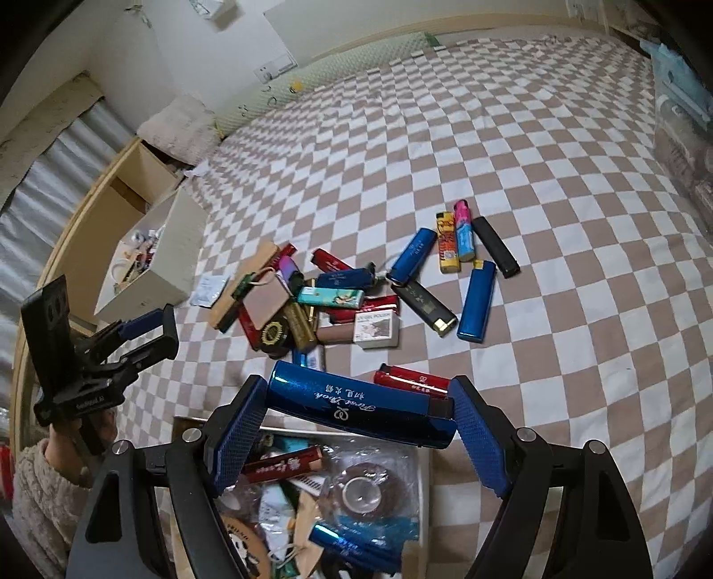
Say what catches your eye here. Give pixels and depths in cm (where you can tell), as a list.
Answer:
- white container (425, 463)
- red lighter (412, 383): 23.1 cm
- shiny blue lighter (361, 408): 10.2 cm
- white open box (178, 250): 47.8 cm

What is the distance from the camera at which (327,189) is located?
427mm

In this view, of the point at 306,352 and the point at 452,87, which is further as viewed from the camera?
the point at 452,87

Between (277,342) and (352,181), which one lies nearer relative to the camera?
(277,342)

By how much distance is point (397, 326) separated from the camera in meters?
0.27

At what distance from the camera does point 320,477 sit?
19.6 cm

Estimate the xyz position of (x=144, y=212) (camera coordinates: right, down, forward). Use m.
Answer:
(-0.975, -0.427, 0.914)

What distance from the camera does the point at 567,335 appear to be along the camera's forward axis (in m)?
0.19

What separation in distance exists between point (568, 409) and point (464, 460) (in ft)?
0.32

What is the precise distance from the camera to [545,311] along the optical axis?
8.28 inches

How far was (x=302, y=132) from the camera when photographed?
59.7cm

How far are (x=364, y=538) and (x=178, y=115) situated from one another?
1290mm

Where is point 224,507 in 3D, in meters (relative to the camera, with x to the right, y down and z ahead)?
(-0.142, 0.212, 0.206)

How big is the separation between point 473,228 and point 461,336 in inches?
4.92

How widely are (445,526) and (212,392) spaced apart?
13.24 inches

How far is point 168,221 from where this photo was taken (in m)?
0.46

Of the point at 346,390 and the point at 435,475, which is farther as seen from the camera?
the point at 435,475

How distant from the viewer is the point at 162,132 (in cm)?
66.3
